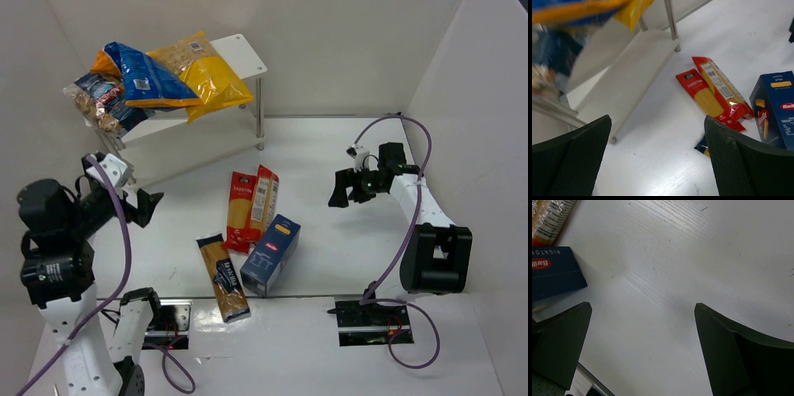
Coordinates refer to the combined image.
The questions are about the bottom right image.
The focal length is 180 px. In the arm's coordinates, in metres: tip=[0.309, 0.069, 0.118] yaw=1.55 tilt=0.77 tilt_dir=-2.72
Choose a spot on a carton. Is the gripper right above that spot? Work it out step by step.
Carton: pixel (533, 277)
Where the gripper would land: (675, 284)
Error right in the image ≈ -0.162 m
Error up in the image ≈ 0.011 m
Image right, in the arm's axes = (cos(yaw), sin(yaw)) = (cos(1.55), sin(1.55)) = (0.021, 1.000)
Image up, in the arm's axes = (-sin(yaw), cos(yaw)) = (-1.000, 0.021)
Move = error right × image right + error up × image up = -0.162 × (0.021, 1.000) + 0.011 × (-1.000, 0.021) = (-0.014, -0.162) m
Target = tip + move = (0.309, 0.069) + (-0.014, -0.162) = (0.295, -0.093) m
Distance to move = √((-0.014)² + (-0.162)²) = 0.163 m
Lined up (within 0.02 m)? 0.163 ≥ 0.02, so no
